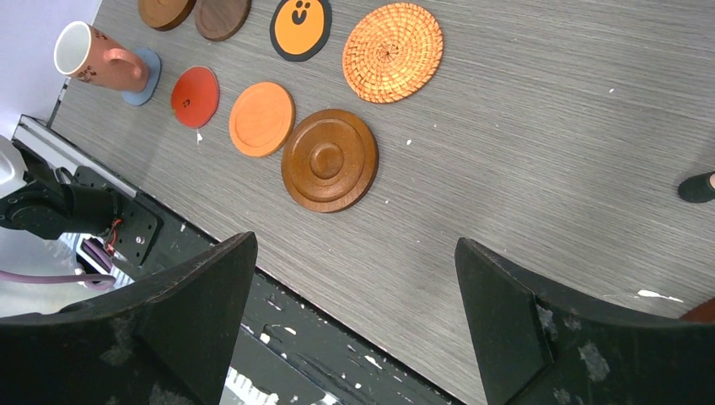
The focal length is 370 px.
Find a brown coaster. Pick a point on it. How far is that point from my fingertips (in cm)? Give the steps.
Where the fingertips would meet: at (352, 245), depth ≈ 14.9 cm
Brown coaster: at (329, 164), depth ≈ 38.2 cm
Ahead = object depth − fingertip depth = 38.2 − 14.9 = 23.3 cm
Right of the fingertips ≈ -2.9 cm
Down from the fingertips ≈ -5.8 cm
Total distance = √(ahead² + right² + down²) = √(23.3² + (-2.9)² + (-5.8)²) = 24.2 cm
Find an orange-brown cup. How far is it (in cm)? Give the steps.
Location: (93, 59)
Opposite edges: (94, 83), (110, 38)
Size in pixels = √((110 − 94)² + (83 − 38)²) = 48 px
Real size ≈ 6.0 cm
Distance from the camera = focal length × real size / size in pixels = 370 × 6.0 / 48 = 46.2 cm
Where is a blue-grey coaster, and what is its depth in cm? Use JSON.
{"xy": [135, 99], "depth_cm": 52.0}
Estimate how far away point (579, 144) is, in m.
0.301
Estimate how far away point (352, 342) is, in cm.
35.6
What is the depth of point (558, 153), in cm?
30.6
